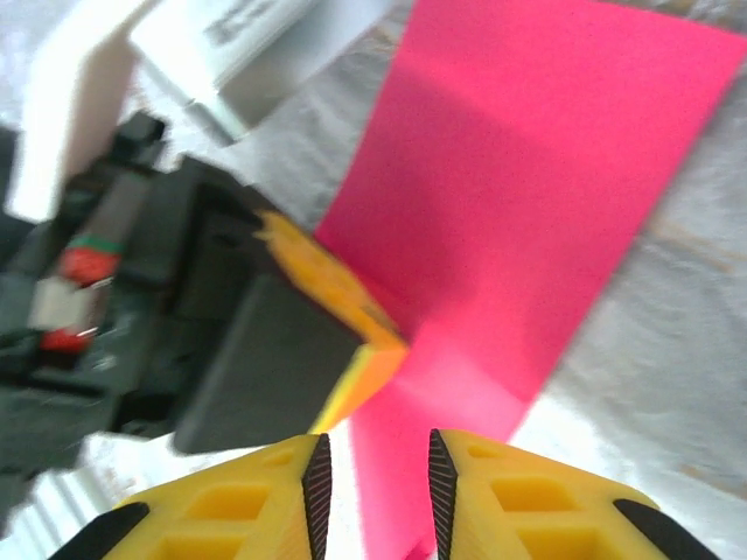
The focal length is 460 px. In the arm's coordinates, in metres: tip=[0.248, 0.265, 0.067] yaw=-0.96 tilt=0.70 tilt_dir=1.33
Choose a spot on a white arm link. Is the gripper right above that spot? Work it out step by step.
White arm link: at (234, 35)
Spot straight below the gripper: (467, 400)
Gap right in the image ≈ -0.010 m
Gap up in the image ≈ 0.077 m
Image right, in the arm's axes = (cos(yaw), sin(yaw)) = (cos(-0.96), sin(-0.96)) = (0.574, -0.819)
Image up, in the arm's axes = (-sin(yaw), cos(yaw)) = (0.819, 0.574)
Move = gap right * image right + gap up * image up = -0.010 * (0.574, -0.819) + 0.077 * (0.819, 0.574) = (0.057, 0.052) m
Goal = tip + move = (0.248, 0.265) + (0.057, 0.052) = (0.305, 0.317) m
Length of the move = sqrt(0.057^2 + 0.052^2) = 0.077 m
Lined up (within 0.02 m)? 0.077 >= 0.02, so no
